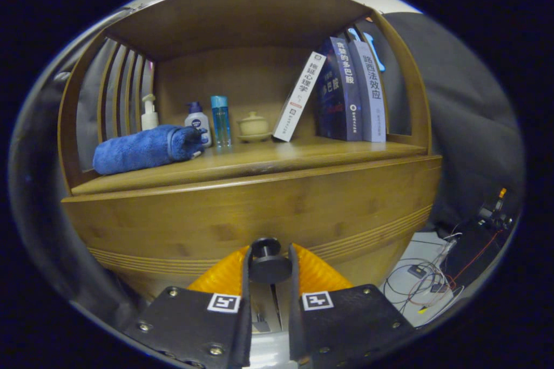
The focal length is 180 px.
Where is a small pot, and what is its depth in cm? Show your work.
Position in the image: (254, 127)
Endpoints: (238, 125), (267, 121)
Span in the image = √((267 - 238)² + (125 - 121)²) = 29 px
Physical span ≈ 6.5 cm
Depth = focal length · physical span / span in the image = 180 · 6.5 / 29 = 40.3 cm
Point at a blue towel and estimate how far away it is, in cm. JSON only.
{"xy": [167, 144], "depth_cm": 19.0}
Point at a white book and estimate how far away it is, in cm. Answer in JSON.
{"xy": [285, 125], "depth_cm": 32.3}
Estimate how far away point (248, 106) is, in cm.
45.0
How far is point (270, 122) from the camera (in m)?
0.471
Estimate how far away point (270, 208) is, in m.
0.157
